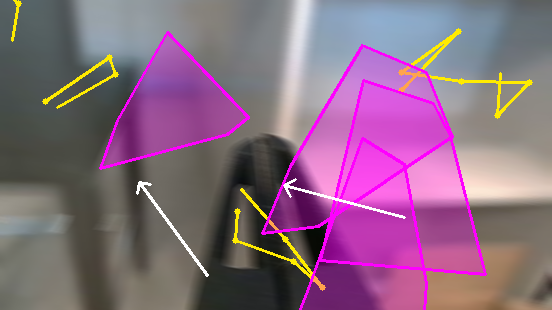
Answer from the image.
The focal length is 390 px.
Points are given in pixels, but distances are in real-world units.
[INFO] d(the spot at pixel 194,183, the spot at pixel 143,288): 53 centimeters.
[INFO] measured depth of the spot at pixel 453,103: 100 centimeters.
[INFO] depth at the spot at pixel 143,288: 99 centimeters.
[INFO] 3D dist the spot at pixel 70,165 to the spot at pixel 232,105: 54 centimeters.
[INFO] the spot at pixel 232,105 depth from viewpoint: 92 centimeters.
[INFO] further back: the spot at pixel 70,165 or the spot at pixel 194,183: The spot at pixel 194,183.
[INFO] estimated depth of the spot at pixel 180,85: 232 centimeters.
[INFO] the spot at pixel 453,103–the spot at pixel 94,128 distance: 86 centimeters.
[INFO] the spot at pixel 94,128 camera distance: 42 centimeters.
